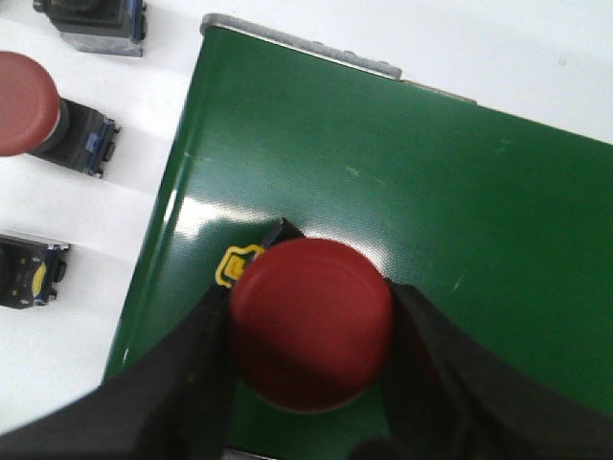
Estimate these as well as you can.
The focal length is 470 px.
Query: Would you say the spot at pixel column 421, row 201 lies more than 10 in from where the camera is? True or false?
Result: False
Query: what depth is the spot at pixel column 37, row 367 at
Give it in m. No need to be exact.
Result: Close to 0.24 m.
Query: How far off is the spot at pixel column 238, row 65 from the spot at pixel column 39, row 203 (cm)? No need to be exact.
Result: Just about 13 cm.
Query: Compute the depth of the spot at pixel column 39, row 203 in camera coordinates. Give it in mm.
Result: It's 240 mm away.
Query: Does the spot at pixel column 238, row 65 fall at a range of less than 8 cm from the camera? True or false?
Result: False
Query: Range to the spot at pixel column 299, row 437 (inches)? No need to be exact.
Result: It's 7 in away.
